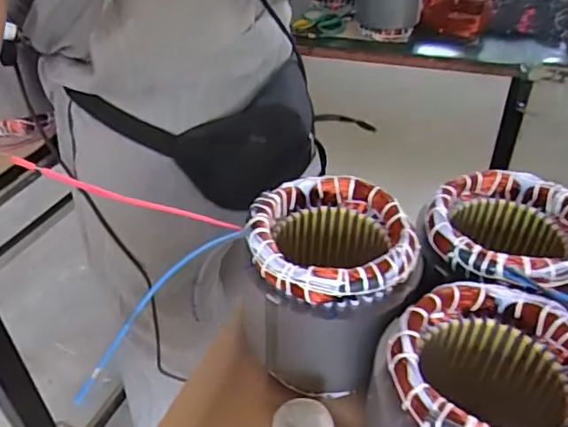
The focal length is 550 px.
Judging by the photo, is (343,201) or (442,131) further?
(442,131)

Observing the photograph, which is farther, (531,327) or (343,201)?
(343,201)

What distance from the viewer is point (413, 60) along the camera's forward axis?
1261mm

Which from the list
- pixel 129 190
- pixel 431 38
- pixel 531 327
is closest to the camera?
pixel 531 327

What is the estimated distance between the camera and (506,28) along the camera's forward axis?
1.343m

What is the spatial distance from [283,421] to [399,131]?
103.2 cm

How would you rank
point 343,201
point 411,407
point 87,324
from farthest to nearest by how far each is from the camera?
point 87,324
point 343,201
point 411,407

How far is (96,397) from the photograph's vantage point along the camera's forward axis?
1412 millimetres

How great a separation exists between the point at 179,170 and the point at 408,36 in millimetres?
867

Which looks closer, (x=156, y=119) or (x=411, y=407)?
(x=411, y=407)

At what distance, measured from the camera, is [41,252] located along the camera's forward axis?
5.487 feet

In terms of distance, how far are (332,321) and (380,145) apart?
0.994m

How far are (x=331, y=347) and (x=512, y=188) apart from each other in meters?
0.239

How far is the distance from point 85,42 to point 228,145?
185 mm

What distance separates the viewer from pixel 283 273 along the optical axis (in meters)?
0.430

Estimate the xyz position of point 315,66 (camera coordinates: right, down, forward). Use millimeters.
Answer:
(74, -344, 1294)

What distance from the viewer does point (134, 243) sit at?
71.6 centimetres

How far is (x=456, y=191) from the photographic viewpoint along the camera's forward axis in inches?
20.11

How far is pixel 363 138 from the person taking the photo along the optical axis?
53.94 inches

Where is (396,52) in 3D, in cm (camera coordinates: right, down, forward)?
(27.1, -38.6, 132.5)

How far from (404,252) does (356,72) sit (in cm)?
92.4

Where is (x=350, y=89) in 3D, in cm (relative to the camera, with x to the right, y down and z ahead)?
(16.0, -29.7, 131.8)

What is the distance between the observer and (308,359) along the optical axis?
46.6cm
